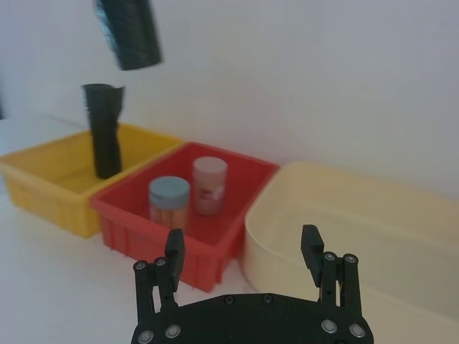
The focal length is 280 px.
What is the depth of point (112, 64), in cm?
60.0
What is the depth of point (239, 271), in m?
0.343
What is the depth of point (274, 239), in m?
0.402
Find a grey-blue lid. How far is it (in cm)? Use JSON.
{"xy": [169, 190], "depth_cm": 33.1}
